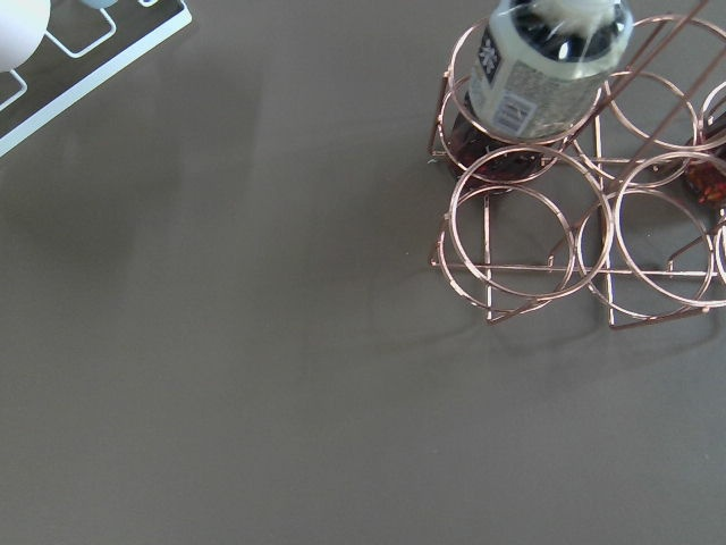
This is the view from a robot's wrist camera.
Find the depth of pixel (131, 352). I need it in cm. -> 39.1 cm.
please estimate depth for pixel (638, 299)
I need it in cm. -> 39.2 cm.
Depth to pixel (629, 391), please. I need it in cm. -> 37.7 cm.
